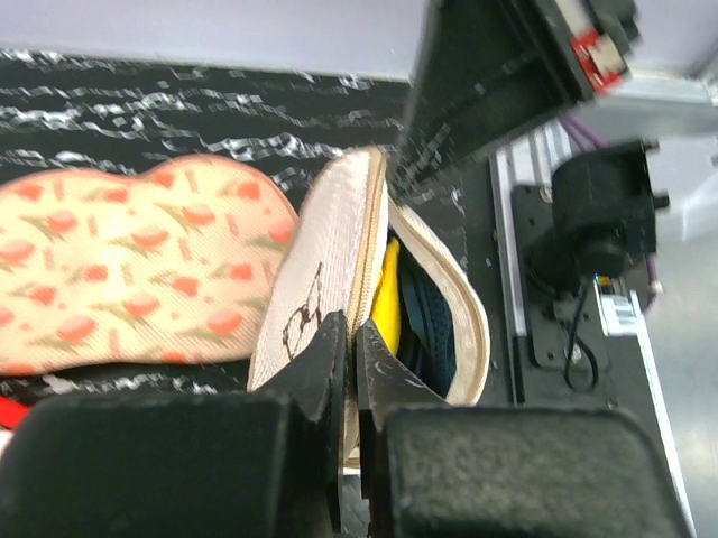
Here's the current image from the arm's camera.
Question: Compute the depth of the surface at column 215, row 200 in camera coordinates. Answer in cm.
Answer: 40.9 centimetres.

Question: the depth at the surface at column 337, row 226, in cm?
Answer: 17.4 centimetres.

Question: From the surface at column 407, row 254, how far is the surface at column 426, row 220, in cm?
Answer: 26.9 centimetres.

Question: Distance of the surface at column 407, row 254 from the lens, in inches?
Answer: 7.6 inches.

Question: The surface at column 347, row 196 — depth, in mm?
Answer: 180 millimetres.

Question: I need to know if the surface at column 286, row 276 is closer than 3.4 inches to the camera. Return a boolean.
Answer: False

